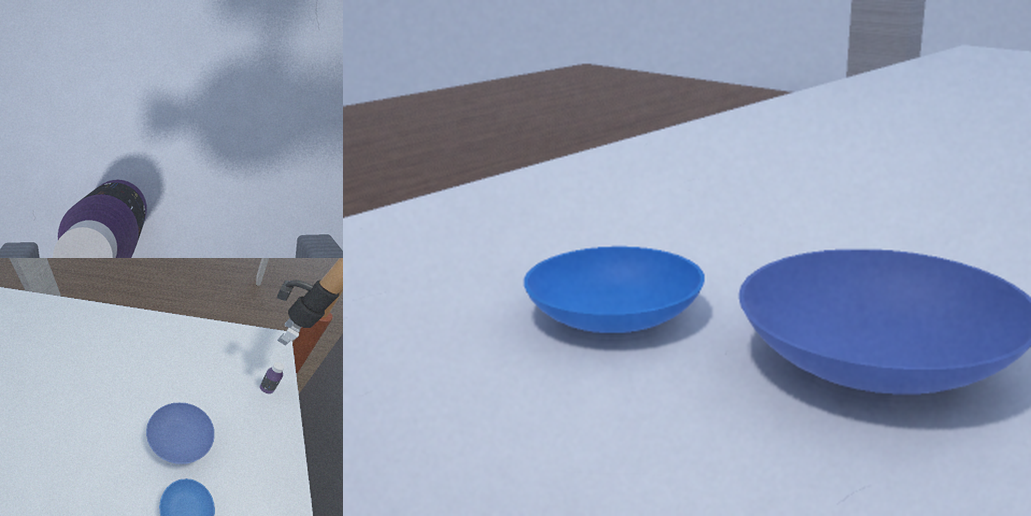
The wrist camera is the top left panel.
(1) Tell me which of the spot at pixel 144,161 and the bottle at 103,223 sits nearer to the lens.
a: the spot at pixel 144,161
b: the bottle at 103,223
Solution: b
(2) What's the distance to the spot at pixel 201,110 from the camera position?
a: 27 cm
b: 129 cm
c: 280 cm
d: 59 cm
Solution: a
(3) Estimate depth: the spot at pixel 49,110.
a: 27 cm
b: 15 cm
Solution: a
